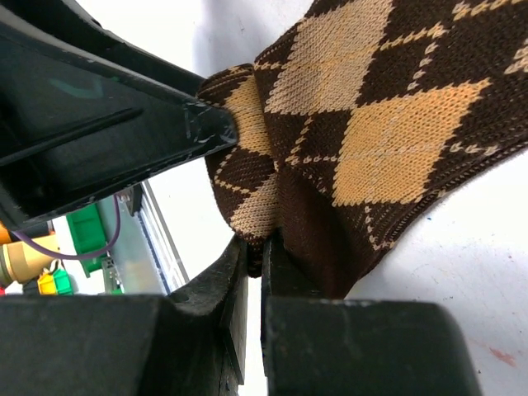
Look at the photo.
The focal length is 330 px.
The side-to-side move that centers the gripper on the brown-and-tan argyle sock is 38 mm to the right.
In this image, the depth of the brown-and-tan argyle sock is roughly 94 mm.
